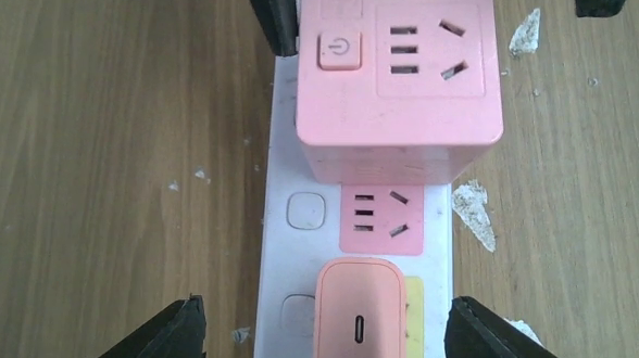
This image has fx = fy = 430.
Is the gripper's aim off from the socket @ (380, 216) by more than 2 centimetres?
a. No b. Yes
b
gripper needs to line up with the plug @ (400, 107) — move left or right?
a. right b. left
a
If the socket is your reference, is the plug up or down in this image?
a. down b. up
b
